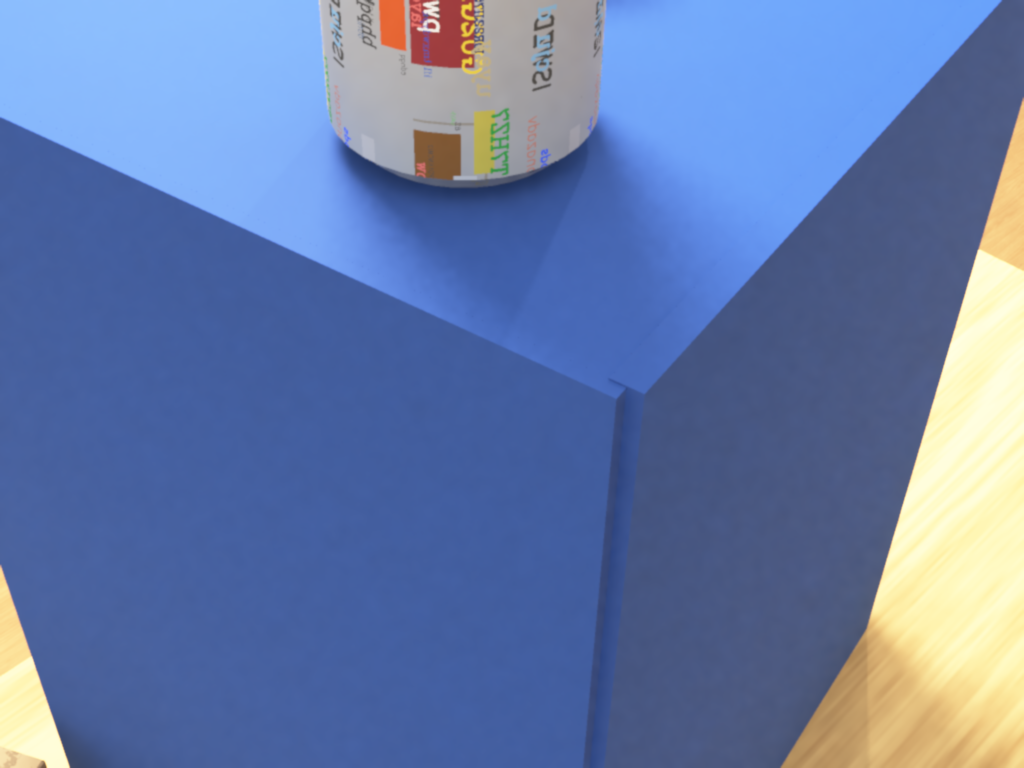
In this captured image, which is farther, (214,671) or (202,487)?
(214,671)

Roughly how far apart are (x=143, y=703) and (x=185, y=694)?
0.033 meters

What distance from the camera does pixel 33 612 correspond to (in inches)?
19.23

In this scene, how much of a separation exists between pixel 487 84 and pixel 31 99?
0.115 metres

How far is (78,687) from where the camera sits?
50.5 centimetres

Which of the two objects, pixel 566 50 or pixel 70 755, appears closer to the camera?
pixel 566 50

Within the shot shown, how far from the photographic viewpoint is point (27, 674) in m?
0.602

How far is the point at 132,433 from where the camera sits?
0.372 meters

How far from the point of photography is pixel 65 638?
19.09 inches

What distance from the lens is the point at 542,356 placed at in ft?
0.869

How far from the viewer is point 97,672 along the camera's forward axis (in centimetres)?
48.6

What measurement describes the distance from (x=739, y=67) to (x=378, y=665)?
174 millimetres

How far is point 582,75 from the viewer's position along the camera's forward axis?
0.967ft

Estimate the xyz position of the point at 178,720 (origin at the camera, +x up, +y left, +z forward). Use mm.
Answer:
(-110, 109, 468)

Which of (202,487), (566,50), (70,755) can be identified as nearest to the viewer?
(566,50)

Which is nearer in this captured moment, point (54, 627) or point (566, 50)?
point (566, 50)

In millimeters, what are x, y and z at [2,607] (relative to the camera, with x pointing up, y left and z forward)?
(-282, 642, 1806)

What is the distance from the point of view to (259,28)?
354 mm

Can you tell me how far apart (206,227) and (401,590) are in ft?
0.321

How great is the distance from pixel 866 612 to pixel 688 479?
0.334 meters

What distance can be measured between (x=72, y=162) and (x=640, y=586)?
155mm

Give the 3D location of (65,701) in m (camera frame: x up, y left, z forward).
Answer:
(-0.116, 0.162, 0.521)

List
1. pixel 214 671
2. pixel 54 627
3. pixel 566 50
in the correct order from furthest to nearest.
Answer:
pixel 54 627 → pixel 214 671 → pixel 566 50
